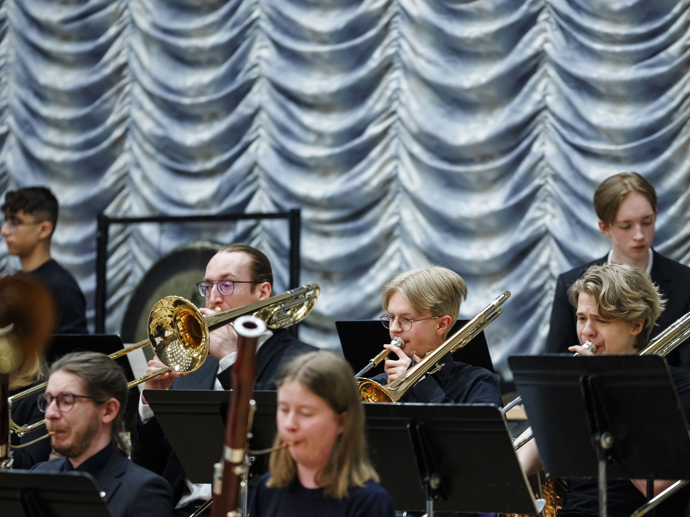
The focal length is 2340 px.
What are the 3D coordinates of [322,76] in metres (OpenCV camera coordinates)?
(-0.13, -1.06, 13.67)

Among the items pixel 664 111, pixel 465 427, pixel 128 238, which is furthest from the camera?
pixel 128 238

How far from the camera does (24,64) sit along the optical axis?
15.2 meters

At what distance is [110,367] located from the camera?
7614 millimetres

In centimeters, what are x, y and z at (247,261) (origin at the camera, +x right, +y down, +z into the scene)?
(-41, 1, 987)

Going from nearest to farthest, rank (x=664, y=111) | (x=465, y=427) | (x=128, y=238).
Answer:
(x=465, y=427), (x=664, y=111), (x=128, y=238)

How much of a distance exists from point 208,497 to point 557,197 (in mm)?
3905

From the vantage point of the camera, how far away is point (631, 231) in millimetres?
10015

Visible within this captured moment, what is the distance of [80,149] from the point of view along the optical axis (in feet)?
48.6

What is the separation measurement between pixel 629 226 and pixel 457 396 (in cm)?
168

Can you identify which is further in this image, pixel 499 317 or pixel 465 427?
pixel 499 317

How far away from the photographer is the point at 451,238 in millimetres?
12860

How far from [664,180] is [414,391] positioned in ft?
11.9

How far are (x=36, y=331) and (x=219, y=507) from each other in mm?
3966

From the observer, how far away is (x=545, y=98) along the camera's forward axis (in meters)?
12.6

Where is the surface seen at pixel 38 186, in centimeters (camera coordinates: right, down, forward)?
(-169, -39, 1294)

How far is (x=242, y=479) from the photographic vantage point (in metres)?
6.35

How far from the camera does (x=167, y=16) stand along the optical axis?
1442cm

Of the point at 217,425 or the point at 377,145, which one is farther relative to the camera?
the point at 377,145

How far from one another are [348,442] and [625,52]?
634 cm

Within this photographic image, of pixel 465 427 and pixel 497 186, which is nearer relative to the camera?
pixel 465 427

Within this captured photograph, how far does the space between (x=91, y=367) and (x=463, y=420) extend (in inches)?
54.1

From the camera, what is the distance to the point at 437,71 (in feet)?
42.7
